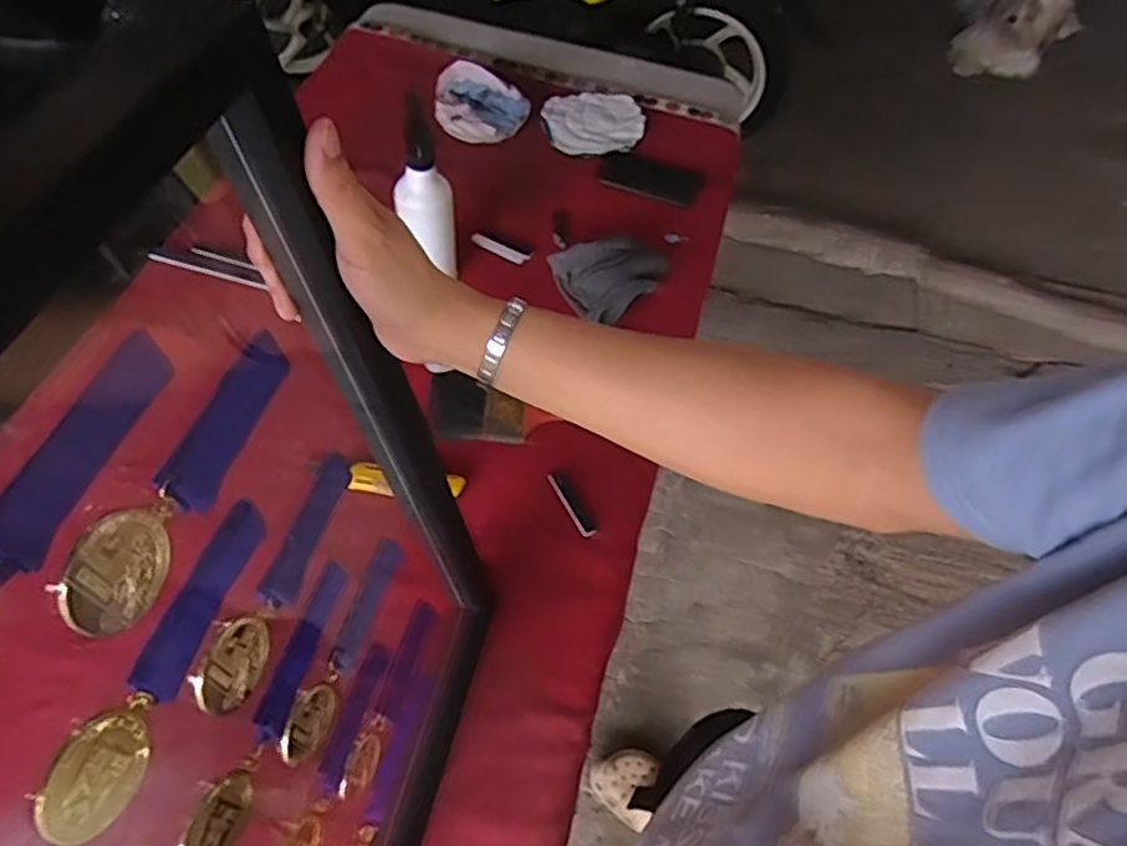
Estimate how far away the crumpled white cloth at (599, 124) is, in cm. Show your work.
Endpoints: (544, 124), (646, 124)
Real size ≈ 16.6 cm
Size in the image = 646 - 544 = 102 px
Focal length ≈ 740 px
Distance from the camera = focal length · real size / size in the image = 740 · 16.6 / 102 = 120.4 cm
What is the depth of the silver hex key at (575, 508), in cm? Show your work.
Endpoints: (553, 472), (592, 537)
Real size ≈ 8.2 cm
Size in the image = √((592 - 553)² + (537 - 472)²) = 76 px
Distance from the camera = focal length · real size / size in the image = 740 · 8.2 / 76 = 79.8 cm
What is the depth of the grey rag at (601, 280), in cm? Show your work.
Endpoints: (547, 262), (670, 262)
Real size ≈ 16.4 cm
Size in the image = 670 - 547 = 123 px
Distance from the camera = focal length · real size / size in the image = 740 · 16.4 / 123 = 98.7 cm
